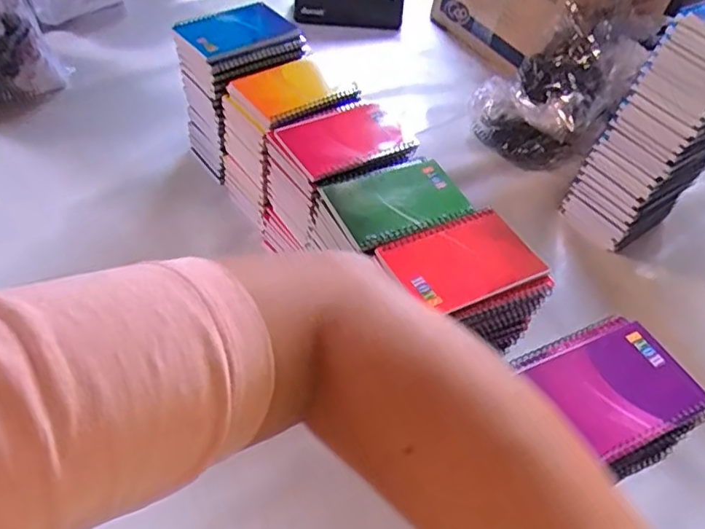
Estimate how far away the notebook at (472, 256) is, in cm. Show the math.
Edges: (375, 250), (549, 271)
Actual size ~ 15.3 cm
Apparent size = sqrt((549 - 375)**2 + (271 - 250)**2) = 175 px
Focal length ~ 570 px
Distance = focal length * actual size / apparent size = 570 * 15.3 / 175 = 49.8 cm
